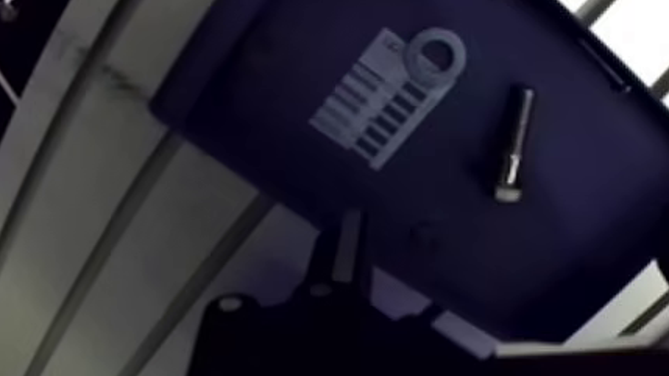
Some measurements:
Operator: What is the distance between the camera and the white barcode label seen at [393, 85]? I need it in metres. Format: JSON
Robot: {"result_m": 0.236}
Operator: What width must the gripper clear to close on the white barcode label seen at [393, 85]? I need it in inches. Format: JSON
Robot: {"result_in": 1.4}
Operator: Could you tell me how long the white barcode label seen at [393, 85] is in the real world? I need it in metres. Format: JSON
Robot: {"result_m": 0.063}
